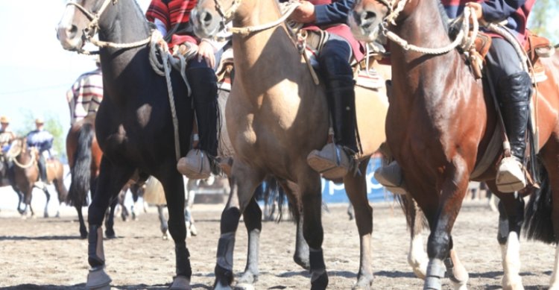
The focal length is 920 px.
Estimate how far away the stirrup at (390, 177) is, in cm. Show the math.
Edge pixels: (393, 160), (402, 194)
True size ≈ 26.8 cm
Size in the image = sqrt((402 - 393)^2 + (194 - 160)^2) = 35 px
Depth = focal length * true size / size in the image = 920 * 26.8 / 35 = 704.5 cm
